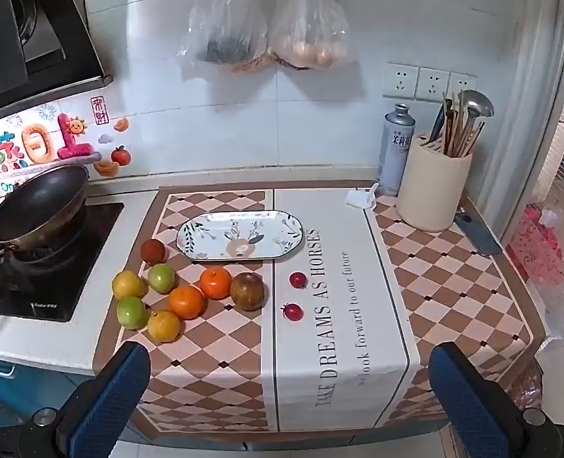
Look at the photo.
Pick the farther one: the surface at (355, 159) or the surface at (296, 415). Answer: The surface at (355, 159)
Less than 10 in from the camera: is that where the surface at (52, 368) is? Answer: No
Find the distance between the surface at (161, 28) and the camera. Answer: About 25.9 in
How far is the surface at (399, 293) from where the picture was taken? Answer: About 24.8 in
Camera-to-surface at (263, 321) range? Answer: About 23.2 in
